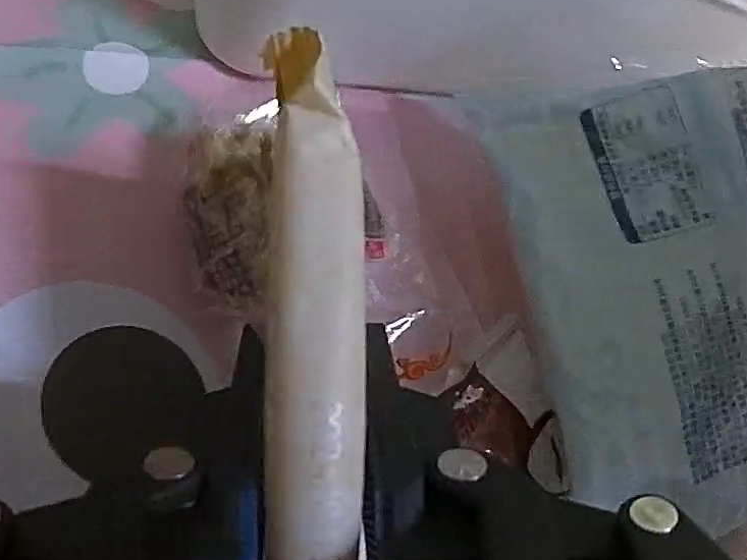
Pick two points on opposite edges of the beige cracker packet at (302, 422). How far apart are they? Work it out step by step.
Actual size ≈ 1.3 cm
Edges: (264, 422), (365, 422)
Apparent size = 365 − 264 = 101 px
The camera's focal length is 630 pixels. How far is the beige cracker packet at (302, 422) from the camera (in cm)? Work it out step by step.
Distance from the camera = focal length × actual size / apparent size = 630 × 1.3 / 101 = 8.1 cm
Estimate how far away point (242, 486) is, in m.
0.076
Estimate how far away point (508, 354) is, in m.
0.172
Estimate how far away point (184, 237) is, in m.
0.168
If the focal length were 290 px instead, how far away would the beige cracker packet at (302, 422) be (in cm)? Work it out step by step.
Distance from the camera = focal length × actual size / apparent size = 290 × 1.3 / 101 = 3.7 cm
